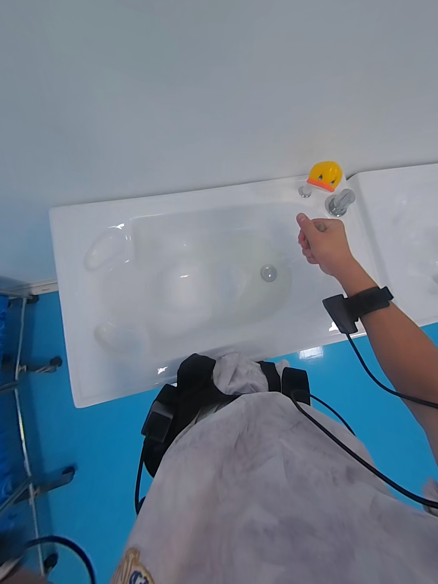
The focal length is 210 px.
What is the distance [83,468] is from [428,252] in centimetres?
207.4

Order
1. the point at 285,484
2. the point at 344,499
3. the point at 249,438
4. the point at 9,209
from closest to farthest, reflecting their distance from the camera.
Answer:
the point at 344,499 < the point at 285,484 < the point at 249,438 < the point at 9,209

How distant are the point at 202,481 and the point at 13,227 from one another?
1493mm

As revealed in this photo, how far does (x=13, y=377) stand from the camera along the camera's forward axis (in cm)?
110.9

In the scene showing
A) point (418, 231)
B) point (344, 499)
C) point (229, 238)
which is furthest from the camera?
point (418, 231)

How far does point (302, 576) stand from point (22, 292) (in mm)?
1579

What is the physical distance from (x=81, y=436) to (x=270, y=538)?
147.4cm

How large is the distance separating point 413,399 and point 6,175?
66.64 inches

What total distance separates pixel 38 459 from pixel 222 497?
4.761ft

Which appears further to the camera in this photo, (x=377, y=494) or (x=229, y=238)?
(x=229, y=238)

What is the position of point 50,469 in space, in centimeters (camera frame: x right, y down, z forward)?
(-91.0, 95.6, 112.8)

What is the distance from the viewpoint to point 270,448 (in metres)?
0.27

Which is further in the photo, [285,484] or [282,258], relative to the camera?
[282,258]

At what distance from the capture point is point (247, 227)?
0.85m

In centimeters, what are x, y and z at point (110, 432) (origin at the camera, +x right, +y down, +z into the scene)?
(-66.2, 85.7, 127.5)

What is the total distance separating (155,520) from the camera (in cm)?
20.2

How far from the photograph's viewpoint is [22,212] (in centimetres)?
113.4

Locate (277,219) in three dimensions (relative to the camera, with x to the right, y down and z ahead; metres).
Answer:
(0.231, -0.287, 0.829)

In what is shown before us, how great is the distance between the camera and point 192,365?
49.6cm

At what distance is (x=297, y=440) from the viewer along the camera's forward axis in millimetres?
289

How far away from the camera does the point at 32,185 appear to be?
1150 mm

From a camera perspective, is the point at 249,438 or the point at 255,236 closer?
the point at 249,438

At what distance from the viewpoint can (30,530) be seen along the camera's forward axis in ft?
3.18
